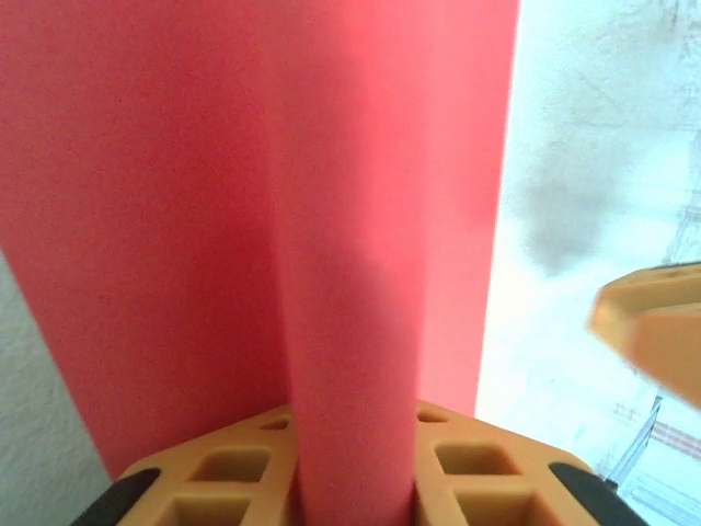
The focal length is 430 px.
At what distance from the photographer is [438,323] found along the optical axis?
0.127m

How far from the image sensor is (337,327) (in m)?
0.047

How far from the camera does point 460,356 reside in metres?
0.142

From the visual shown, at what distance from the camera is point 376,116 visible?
0.042 metres

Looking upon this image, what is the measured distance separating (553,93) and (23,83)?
14.2cm

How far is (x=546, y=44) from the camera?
4.97 inches

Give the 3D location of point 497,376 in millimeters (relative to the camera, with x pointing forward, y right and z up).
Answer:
(168, 60, -46)

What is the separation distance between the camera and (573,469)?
6.2 centimetres

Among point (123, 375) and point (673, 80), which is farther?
point (673, 80)

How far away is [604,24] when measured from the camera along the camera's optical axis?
0.150 m

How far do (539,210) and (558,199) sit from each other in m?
0.015

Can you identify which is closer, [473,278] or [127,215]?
[127,215]

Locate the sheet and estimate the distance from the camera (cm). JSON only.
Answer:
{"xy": [352, 274], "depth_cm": 4.5}

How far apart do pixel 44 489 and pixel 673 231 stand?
1.341 feet

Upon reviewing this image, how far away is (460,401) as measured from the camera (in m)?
0.152

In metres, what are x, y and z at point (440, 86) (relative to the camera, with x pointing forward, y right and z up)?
(0.099, 0.022, 0.040)

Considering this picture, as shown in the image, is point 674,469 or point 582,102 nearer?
point 582,102
